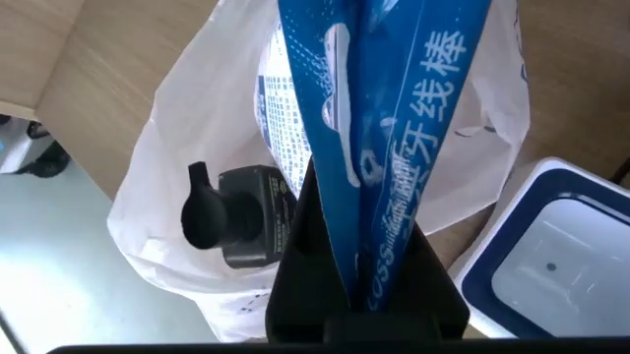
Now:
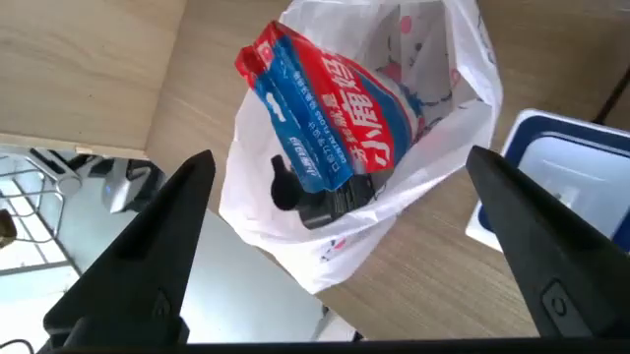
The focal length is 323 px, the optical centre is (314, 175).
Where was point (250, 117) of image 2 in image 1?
[178, 94]
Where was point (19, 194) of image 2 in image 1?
out of view
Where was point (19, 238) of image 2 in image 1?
out of view
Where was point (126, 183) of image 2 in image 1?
[26, 141]
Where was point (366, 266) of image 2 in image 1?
hidden
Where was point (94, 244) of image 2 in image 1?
out of view
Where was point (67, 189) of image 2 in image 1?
out of view
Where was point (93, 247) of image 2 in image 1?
out of view
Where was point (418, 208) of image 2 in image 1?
hidden
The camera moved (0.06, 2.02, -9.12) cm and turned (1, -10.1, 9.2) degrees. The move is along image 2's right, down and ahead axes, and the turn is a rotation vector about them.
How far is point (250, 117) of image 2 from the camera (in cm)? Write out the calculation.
In image 1: (178, 94)
Lens distortion: small
Corrected for the turn = (178, 94) rotated by (-1, 10.1, -9.2) degrees = (231, 121)
Parallax in x = 231 - 250 = -19 px
Pixels from centre = 231 - 314 = -83 px
Depth = (focal length * move right - pixels from centre * move ahead) / parallax = (323 * 0.06 - (-83) * (-9.12)) / (-19) = (19.38 - 756.96) / (-19) = -737.58 / (-19) = 38.8 cm
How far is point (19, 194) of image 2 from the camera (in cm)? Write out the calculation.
In image 1: out of view, so can't triangulate
Depth ≈ 241.5 cm
